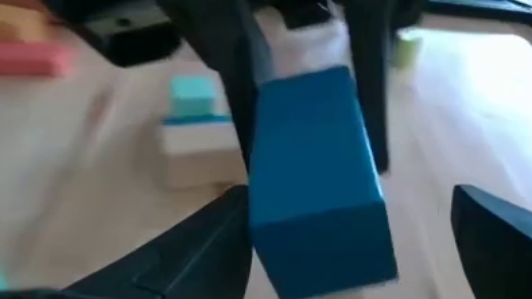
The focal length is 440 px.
farther of the orange block at x=15, y=24 and the blue block at x=319, y=229 = The orange block.
the blue block at x=319, y=229 width estimate = 2.8 cm.
